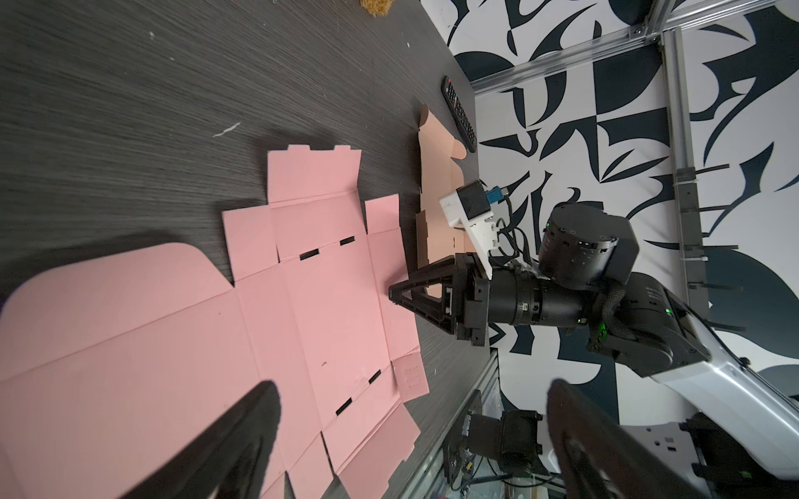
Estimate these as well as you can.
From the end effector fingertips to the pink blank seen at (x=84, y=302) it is 162 millimetres.
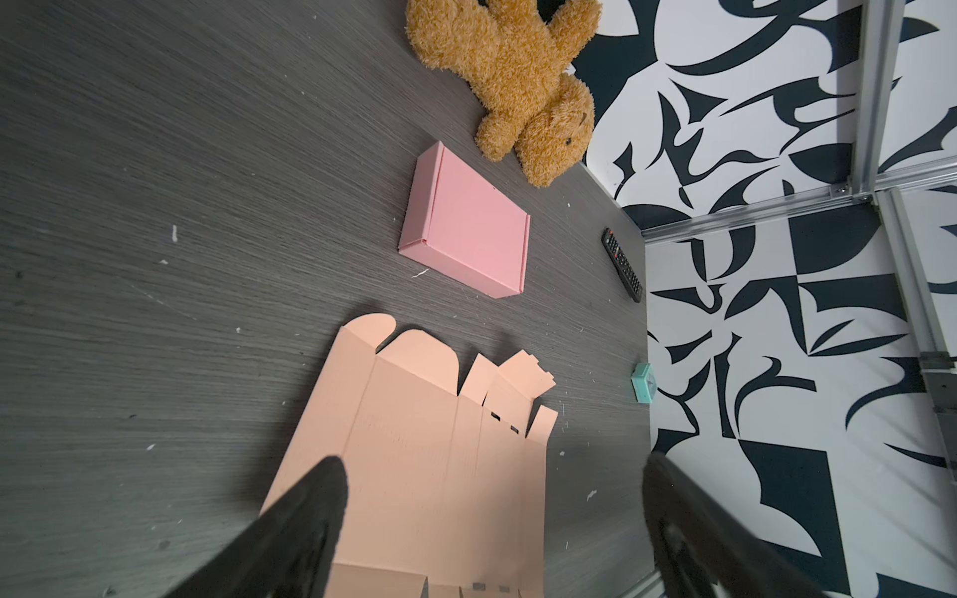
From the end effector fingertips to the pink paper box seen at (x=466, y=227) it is 276 millimetres.
